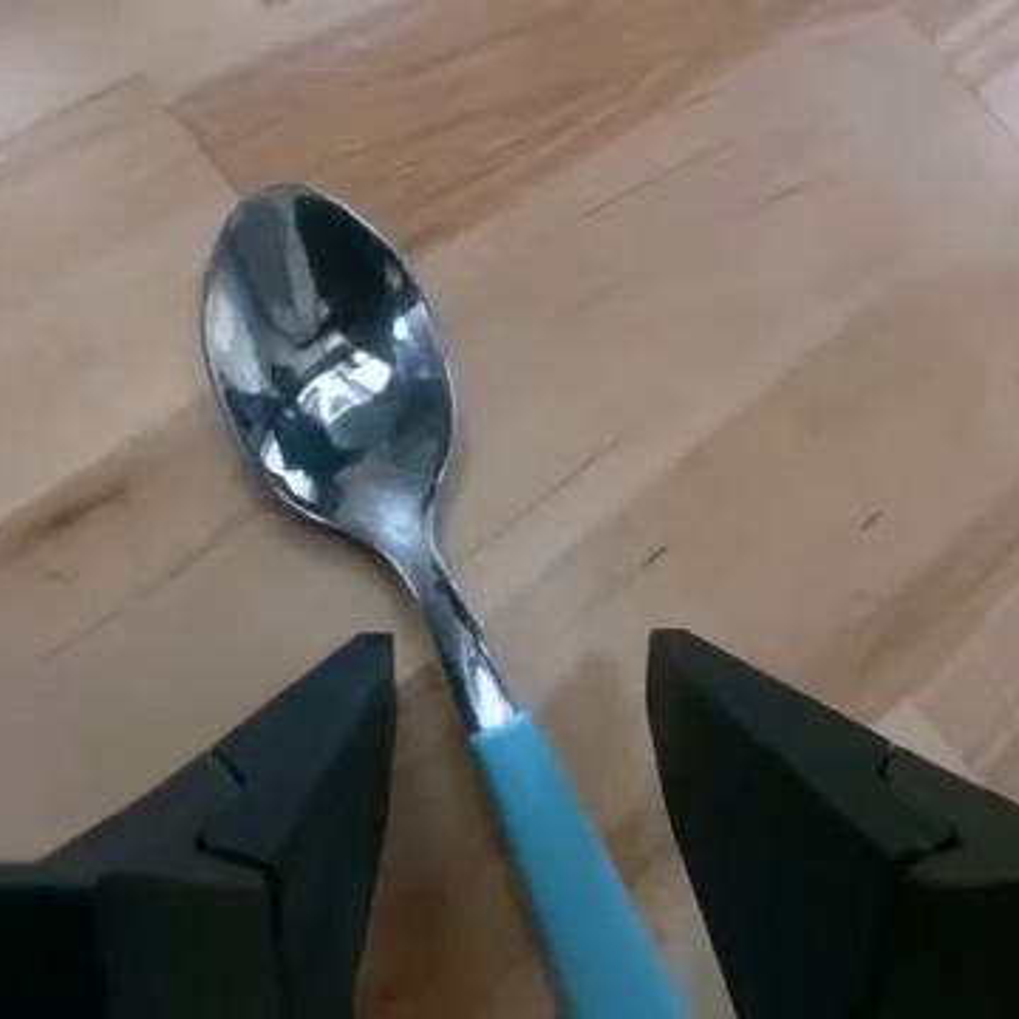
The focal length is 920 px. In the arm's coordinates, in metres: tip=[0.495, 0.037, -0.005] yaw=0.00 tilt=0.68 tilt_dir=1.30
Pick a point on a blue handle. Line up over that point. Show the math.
Blue handle: pixel (561, 878)
Where the gripper would land: (532, 677)
Gap right in the image ≈ -0.001 m
Gap up in the image ≈ -0.022 m
Image right, in the arm's axes = (cos(yaw), sin(yaw)) = (cos(0.00), sin(0.00)) = (1.000, 0.000)
Image up, in the arm's axes = (-sin(yaw), cos(yaw)) = (0.000, 1.000)
Move = gap right * image right + gap up * image up = -0.001 * (1.000, 0.000) + (-0.022) * (0.000, 1.000) = (-0.001, -0.022) m
Goal = tip + move = (0.495, 0.037) + (-0.001, -0.022) = (0.494, 0.015) m
Length of the move = sqrt((-0.001)^2 + (-0.022)^2) = 0.022 m
Lined up already (within 0.02 m)? 0.022 >= 0.02, so no
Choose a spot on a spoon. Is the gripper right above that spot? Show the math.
Spoon: pixel (383, 539)
Where the gripper would land: (532, 677)
Gap right in the image ≈ -0.019 m
Gap up in the image ≈ 0.014 m
Image right, in the arm's axes = (cos(yaw), sin(yaw)) = (cos(0.00), sin(0.00)) = (1.000, 0.000)
Image up, in the arm's axes = (-sin(yaw), cos(yaw)) = (0.000, 1.000)
Move = gap right * image right + gap up * image up = -0.019 * (1.000, 0.000) + 0.014 * (0.000, 1.000) = (-0.019, 0.014) m
Goal = tip + move = (0.495, 0.037) + (-0.019, 0.014) = (0.476, 0.051) m
Length of the move = sqrt((-0.019)^2 + 0.014^2) = 0.024 m
Lined up (within 0.02 m)? 0.024 >= 0.02, so no
